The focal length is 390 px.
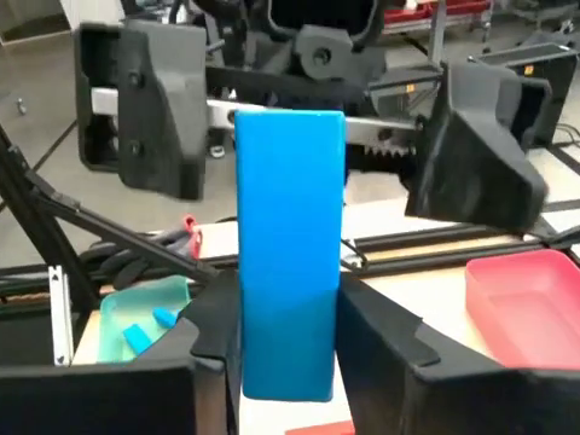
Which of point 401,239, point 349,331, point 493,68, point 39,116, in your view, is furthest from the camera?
point 39,116

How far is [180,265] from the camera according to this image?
22.34 inches

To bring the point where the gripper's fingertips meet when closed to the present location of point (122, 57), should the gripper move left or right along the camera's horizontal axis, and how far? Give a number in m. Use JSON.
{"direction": "left", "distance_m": 0.058}

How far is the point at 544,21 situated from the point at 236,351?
4.53 metres

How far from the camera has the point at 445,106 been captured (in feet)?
0.47

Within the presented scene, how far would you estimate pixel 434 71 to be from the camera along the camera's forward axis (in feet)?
7.14

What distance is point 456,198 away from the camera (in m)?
0.13

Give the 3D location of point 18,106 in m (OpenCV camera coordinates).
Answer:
(-2.975, -1.215, 3.995)

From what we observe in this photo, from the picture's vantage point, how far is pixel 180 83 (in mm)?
122

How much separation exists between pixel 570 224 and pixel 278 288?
2.23 m

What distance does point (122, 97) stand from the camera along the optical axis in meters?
0.13

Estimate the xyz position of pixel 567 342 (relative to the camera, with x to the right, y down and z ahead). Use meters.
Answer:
(0.335, 0.152, 0.498)

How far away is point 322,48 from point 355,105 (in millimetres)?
27

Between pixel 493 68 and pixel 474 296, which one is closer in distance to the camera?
pixel 493 68

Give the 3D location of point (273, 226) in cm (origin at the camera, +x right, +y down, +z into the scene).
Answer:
(-0.4, 0.2, 9.2)

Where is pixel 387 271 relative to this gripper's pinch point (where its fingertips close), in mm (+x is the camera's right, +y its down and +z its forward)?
(148, 64, 508)

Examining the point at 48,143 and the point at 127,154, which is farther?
the point at 48,143

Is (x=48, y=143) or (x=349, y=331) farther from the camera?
(x=48, y=143)

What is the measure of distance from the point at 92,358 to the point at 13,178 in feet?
0.91

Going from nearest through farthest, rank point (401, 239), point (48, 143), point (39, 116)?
point (401, 239)
point (48, 143)
point (39, 116)

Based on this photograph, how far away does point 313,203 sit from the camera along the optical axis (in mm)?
91

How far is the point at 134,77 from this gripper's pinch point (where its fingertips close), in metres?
0.09

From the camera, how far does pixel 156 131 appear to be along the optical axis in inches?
5.12

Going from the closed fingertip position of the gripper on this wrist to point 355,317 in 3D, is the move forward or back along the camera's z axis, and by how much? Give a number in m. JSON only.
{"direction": "back", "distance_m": 0.027}

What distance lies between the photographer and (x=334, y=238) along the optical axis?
9.3cm

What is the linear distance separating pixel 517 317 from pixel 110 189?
2.62 metres

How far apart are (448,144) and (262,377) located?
3.90 inches
